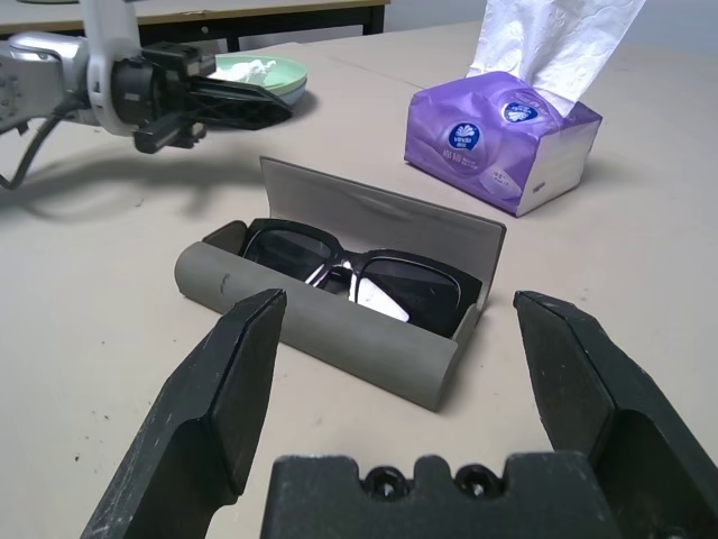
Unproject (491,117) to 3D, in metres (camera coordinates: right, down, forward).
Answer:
(0.099, -0.108, 0.317)

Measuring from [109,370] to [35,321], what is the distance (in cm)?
5.8

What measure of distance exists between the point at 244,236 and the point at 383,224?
0.085 m

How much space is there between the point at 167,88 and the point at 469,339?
9.86 inches

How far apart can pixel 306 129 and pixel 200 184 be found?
0.148m

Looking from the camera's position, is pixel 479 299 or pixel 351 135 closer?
pixel 479 299

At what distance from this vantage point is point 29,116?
0.290 metres

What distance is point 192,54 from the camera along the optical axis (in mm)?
304

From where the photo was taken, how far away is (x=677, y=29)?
113.0 centimetres

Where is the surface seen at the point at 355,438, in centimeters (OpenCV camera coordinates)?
(0.1, 6.9, 17.9)

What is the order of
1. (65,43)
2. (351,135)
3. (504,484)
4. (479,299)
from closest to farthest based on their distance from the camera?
(504,484)
(479,299)
(65,43)
(351,135)

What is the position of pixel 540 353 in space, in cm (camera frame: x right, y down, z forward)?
(4.6, 2.1, 10.9)

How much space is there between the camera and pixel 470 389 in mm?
201

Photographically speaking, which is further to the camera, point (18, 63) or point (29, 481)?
point (18, 63)

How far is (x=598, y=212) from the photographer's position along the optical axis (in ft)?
1.100

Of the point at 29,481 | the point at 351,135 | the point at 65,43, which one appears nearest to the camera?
the point at 29,481

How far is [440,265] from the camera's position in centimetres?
23.6

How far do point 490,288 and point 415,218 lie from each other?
63 millimetres

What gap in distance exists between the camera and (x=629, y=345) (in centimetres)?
22.6

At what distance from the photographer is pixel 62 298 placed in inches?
9.36

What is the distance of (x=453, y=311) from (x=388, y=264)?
0.044 m

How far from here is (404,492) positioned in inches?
2.35

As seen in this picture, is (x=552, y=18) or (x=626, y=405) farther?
(x=552, y=18)
